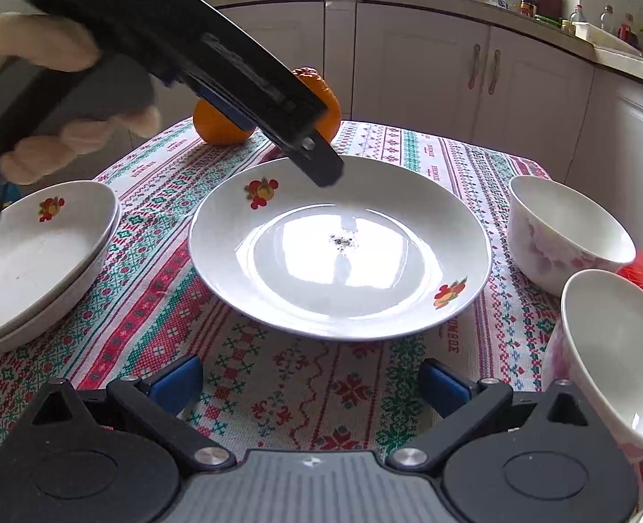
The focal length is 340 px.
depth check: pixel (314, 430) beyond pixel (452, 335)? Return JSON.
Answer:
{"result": false}
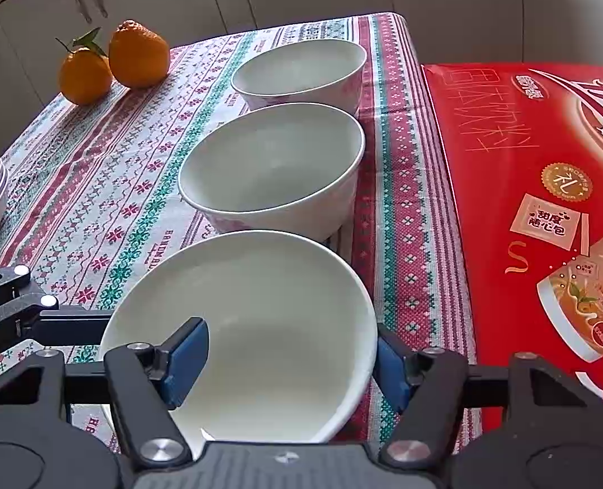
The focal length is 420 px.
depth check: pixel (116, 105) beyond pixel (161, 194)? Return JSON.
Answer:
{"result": true}
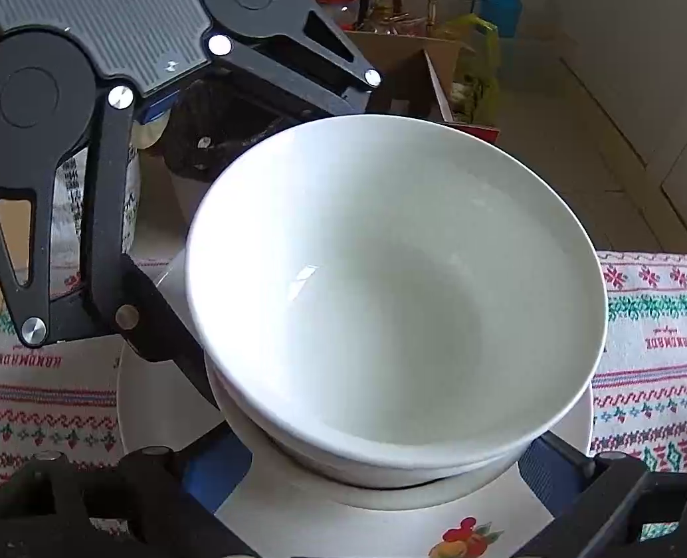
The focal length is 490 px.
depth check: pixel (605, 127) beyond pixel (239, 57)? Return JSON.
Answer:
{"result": true}
